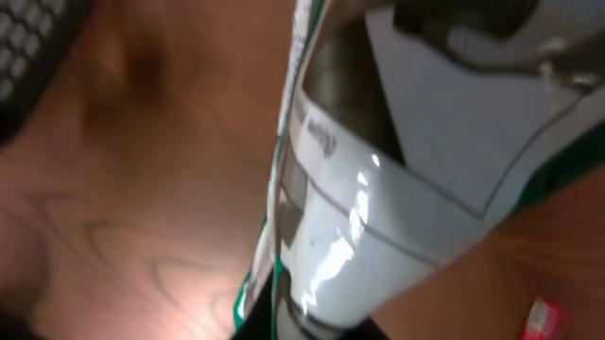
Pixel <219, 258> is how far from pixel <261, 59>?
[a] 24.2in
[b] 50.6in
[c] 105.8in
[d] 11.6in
[d] 11.6in
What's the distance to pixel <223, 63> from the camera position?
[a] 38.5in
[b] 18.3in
[b] 18.3in
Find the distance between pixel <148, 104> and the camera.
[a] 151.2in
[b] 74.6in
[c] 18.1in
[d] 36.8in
[c] 18.1in
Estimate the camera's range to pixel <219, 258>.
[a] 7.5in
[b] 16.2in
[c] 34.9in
[b] 16.2in
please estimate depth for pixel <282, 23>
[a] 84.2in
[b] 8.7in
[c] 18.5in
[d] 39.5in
[c] 18.5in
